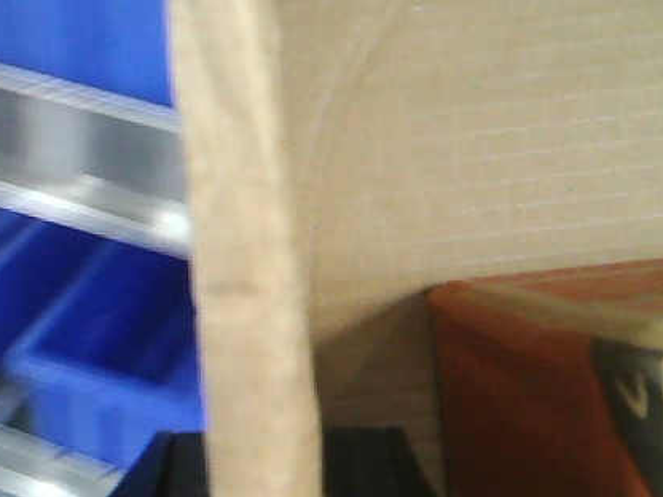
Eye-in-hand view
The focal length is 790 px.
**Please estimate how far the surface at (343, 160) lies from the surface at (555, 239). Roughly is fine. Spell it out.**
Seven centimetres

**So how far away from us is the surface at (631, 262) in this picture? Roughly is fine. Spell it out.**
Twenty-five centimetres

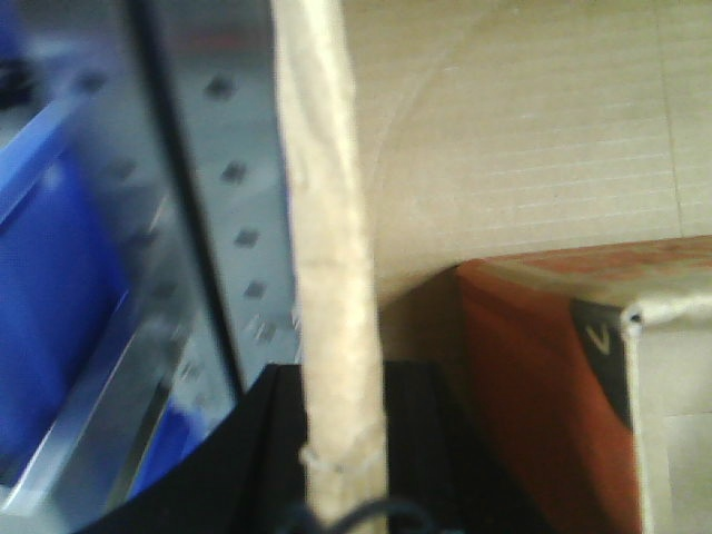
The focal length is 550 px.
**Please estimate how far the surface at (692, 328) lies from the surface at (320, 333). Roughly is fine. Spell it out.**
Seven centimetres

**So how far away from us is the surface at (692, 328) in this picture? Roughly is fine. Spell it out.**
Nine centimetres

